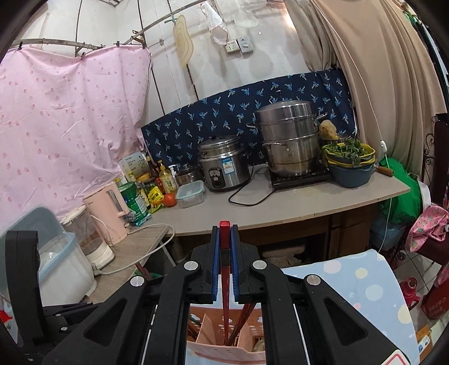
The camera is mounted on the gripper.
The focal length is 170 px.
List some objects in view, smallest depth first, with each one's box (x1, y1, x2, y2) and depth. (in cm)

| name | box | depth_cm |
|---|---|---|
| blue plastic basin | [329, 163, 374, 188] | 55.0 |
| stainless steel steamer pot | [247, 101, 326, 177] | 64.8 |
| black induction cooker | [269, 163, 331, 190] | 69.4 |
| green canister | [118, 182, 151, 226] | 79.2 |
| clear plastic container | [176, 180, 205, 208] | 83.2 |
| silver rice cooker | [198, 136, 250, 191] | 83.6 |
| red tomato | [163, 193, 177, 207] | 91.0 |

